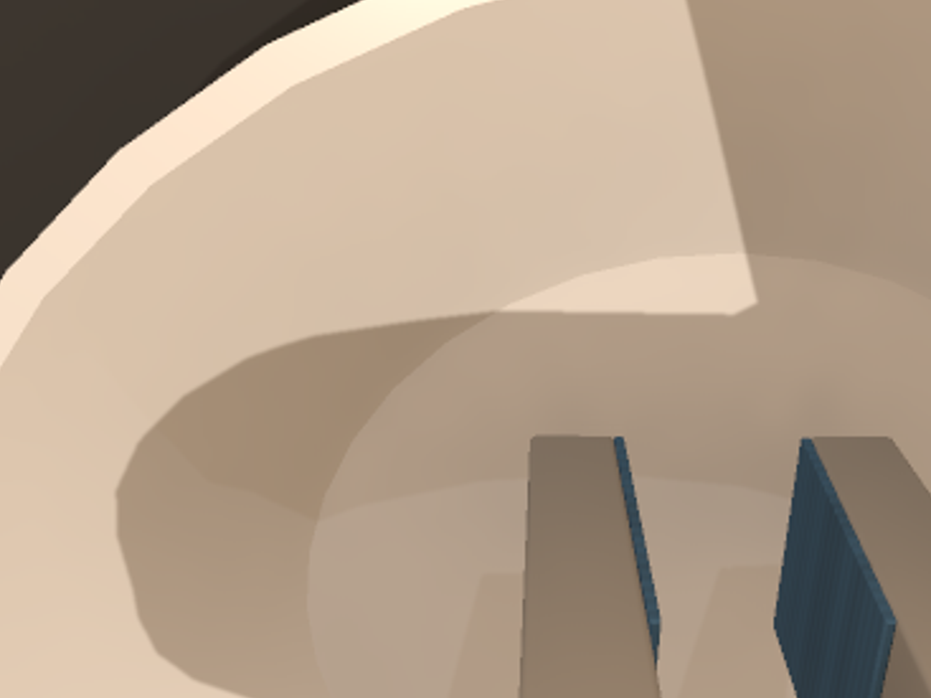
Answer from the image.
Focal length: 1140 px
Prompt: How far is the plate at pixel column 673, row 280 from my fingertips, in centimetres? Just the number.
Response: 2.3

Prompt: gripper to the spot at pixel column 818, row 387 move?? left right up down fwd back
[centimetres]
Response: right 1.1, up 1.1, forward 0.8

